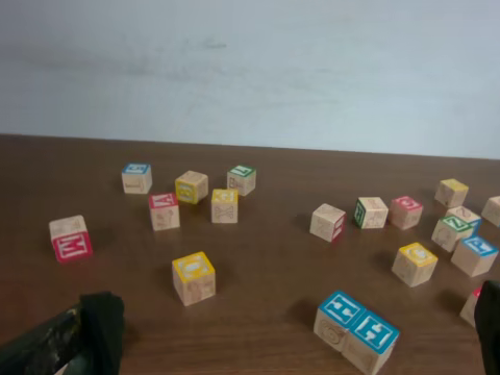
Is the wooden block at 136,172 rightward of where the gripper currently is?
no

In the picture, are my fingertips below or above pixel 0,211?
below

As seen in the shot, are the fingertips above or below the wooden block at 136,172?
below

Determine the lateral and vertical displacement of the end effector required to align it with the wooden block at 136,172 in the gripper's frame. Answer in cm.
20.2 left, then 10.6 down

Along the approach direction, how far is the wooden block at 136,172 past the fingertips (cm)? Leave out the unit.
34.0

